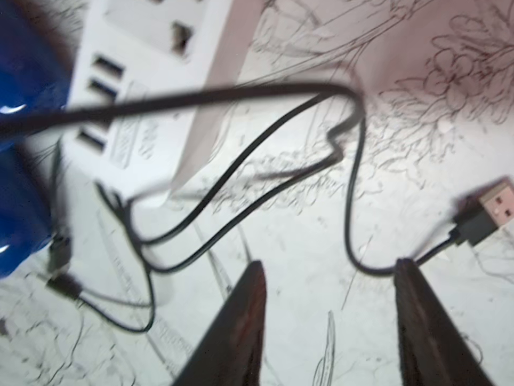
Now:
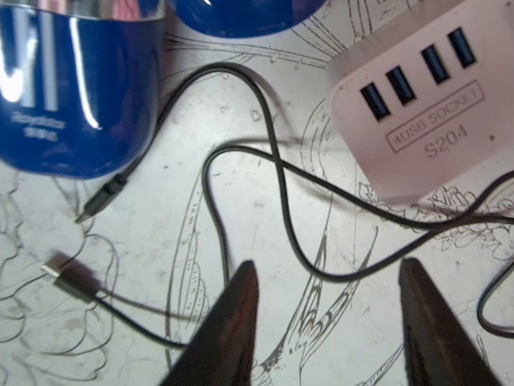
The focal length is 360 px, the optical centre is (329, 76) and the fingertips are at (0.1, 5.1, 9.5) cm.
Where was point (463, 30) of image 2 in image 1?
[100, 53]
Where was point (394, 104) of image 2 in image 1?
[103, 133]
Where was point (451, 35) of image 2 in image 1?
[99, 61]
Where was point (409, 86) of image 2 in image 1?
[102, 114]
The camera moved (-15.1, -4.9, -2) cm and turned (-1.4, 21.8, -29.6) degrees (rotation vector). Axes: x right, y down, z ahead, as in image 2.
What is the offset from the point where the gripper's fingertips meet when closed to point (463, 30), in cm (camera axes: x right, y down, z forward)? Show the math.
Same point in image 1: (100, 53)
Lens distortion: small
Corrected for the turn = (100, 53) rotated by (1.4, -21.8, 29.6) degrees = (-94, -168)
Shift in x = -94 - 463 = -557 px
Pixels from centre = -94 - 329 = -423 px
Depth = (focal length × move right - pixels from centre × move ahead) / shift = (360 × (-15.1) - (-423) × (-2)) / (-557) = (-5436 - 846) / (-557) = -6282 / (-557) = 11.3 cm
Right of the camera = (x - centre x) × depth / focal length = (463 - 329) × 11.3 / 360 = 4.2 cm
Down from the camera = (y - centre y) × depth / focal length = (30 - 76) × 11.3 / 360 = -1.4 cm
From the fingertips = (right, down, depth) - fingertips = (4.2, -1.4, 11.3) - (0.1, 5.1, 9.5) = (4.1, -6.5, 1.8) cm
If I closed now, would that point be between the fingertips? no
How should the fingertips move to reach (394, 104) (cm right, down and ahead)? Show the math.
Same point in image 1: (103, 133)
Lens distortion: small
Corrected for the turn = (103, 133) rotated by (1.4, -21.8, 29.6) degrees = (-154, -69)
Shift in x = -154 - 394 = -548 px
Pixels from centre = -154 - 329 = -483 px
Depth = (focal length × move right - pixels from centre × move ahead) / shift = (360 × (-15.1) - (-483) × (-2)) / (-548) = (-5436 - 966) / (-548) = -6402 / (-548) = 11.7 cm
Right of the camera = (x - centre x) × depth / focal length = (394 - 329) × 11.7 / 360 = 2.1 cm
Down from the camera = (y - centre y) × depth / focal length = (104 - 76) × 11.7 / 360 = 0.9 cm
From the fingertips = (right, down, depth) - fingertips = (2.1, 0.9, 11.7) - (0.1, 5.1, 9.5) = (2.0, -4.2, 2.2) cm
If I closed now, would that point be between the fingertips? no
